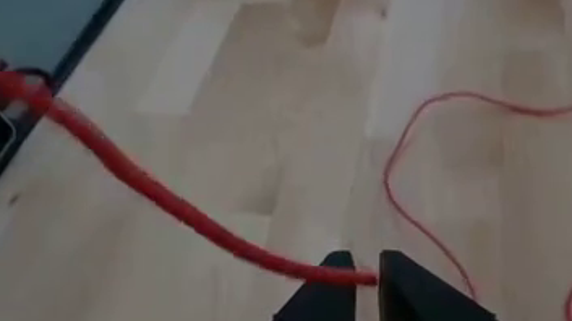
Measured sideways from the fingers, the position of the open curl at column 554, row 198 is twelve centimetres to the right.
Along the camera's viewing axis, the open curl at column 554, row 198 is twenty-nine centimetres out.
